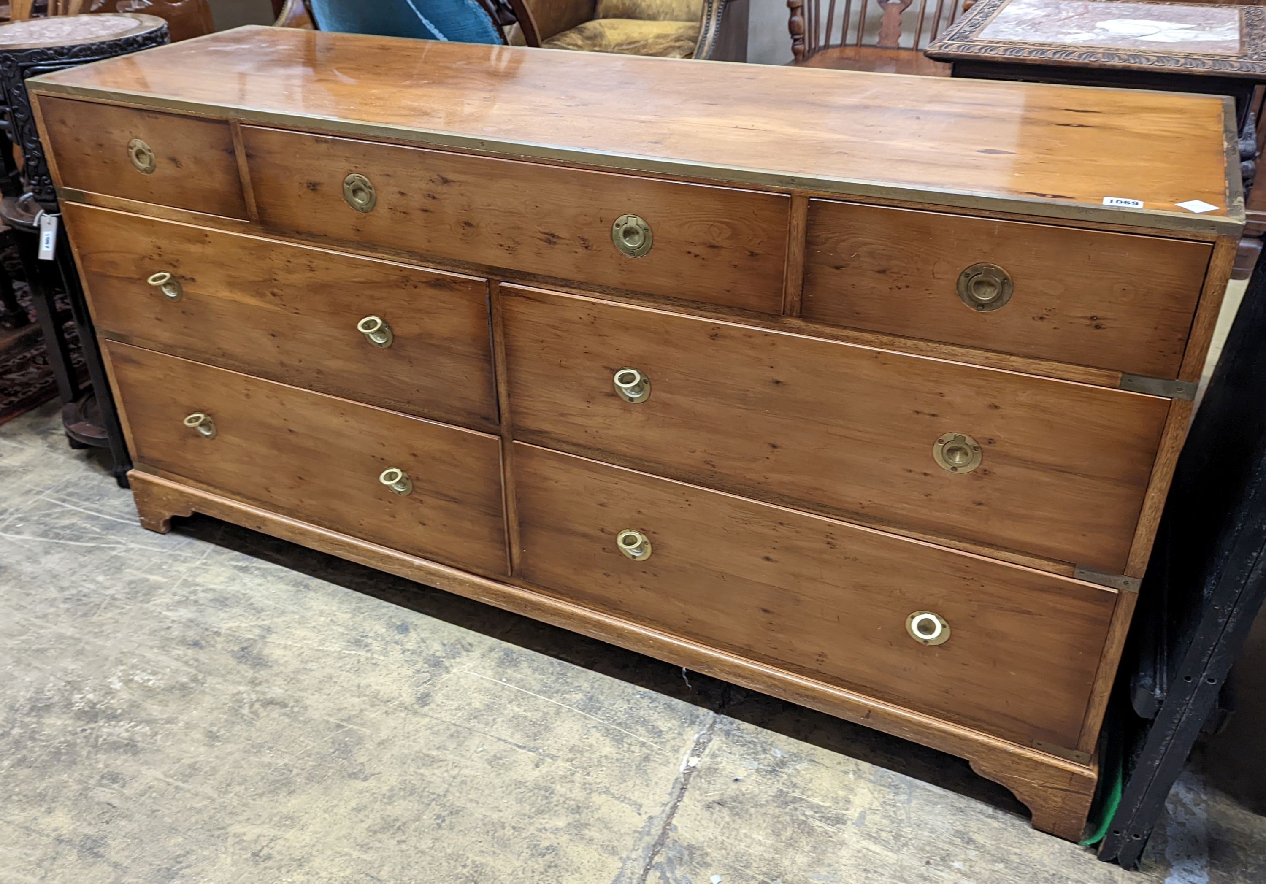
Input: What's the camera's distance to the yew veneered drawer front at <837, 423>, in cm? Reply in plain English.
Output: 168 cm, roughly.
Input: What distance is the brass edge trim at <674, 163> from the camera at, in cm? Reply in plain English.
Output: Approximately 162 cm.
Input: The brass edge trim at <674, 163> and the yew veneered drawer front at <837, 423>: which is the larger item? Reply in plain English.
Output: I'd go with the brass edge trim.
